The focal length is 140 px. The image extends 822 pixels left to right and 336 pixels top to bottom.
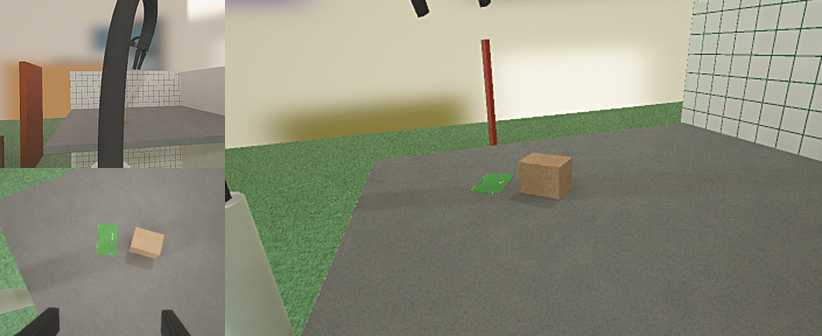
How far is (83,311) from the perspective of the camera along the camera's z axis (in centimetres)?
36.2

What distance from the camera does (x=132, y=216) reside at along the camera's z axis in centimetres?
40.7

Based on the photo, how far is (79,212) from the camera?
41.4 cm

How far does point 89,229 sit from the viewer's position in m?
0.40

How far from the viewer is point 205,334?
0.34 m

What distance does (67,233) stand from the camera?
1.321 ft

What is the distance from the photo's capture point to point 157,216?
404mm

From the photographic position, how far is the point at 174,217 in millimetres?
402

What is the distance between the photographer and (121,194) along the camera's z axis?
16.60 inches
